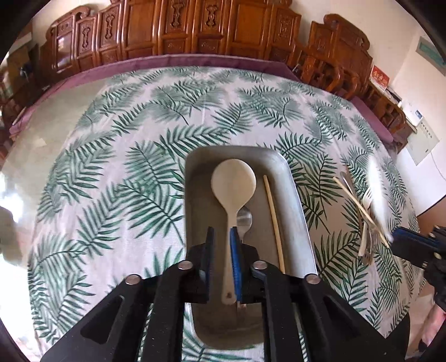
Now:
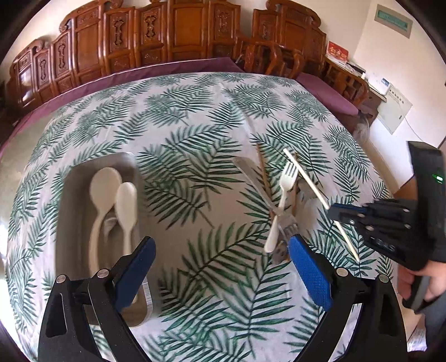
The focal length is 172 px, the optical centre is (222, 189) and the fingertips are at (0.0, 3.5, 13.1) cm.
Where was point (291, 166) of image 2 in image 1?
[370, 190]
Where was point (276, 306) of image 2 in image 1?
[360, 298]
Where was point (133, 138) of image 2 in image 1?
[241, 130]
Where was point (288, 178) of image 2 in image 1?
[368, 199]
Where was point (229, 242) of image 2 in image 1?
[339, 247]
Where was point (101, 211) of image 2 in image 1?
[234, 209]
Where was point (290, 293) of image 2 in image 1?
[367, 288]
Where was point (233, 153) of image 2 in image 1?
[333, 170]
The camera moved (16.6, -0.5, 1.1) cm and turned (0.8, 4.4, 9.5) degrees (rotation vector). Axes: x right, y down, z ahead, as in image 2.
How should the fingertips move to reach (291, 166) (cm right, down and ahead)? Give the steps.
Same point in image 1: (370, 190)
Lens distortion: too large to triangulate
Depth ~ 26.8 cm
Right of the camera ~ 11.3 cm
Down from the camera ~ -3.9 cm
From the fingertips = (right, down, depth) - fingertips = (11.3, -3.9, 26.8) - (0.0, 3.5, 13.1) = (11.3, -7.4, 13.7) cm
Is that point where the fingertips would close? no
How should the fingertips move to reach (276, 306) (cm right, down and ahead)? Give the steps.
Same point in image 1: (360, 298)
Lens distortion: too large to triangulate
Depth ~ 16.8 cm
Right of the camera ~ 6.6 cm
Down from the camera ~ 14.4 cm
From the fingertips = (right, down, depth) - fingertips = (6.6, 14.4, 16.8) - (0.0, 3.5, 13.1) = (6.6, 10.9, 3.7) cm
Is that point where the fingertips would close? no
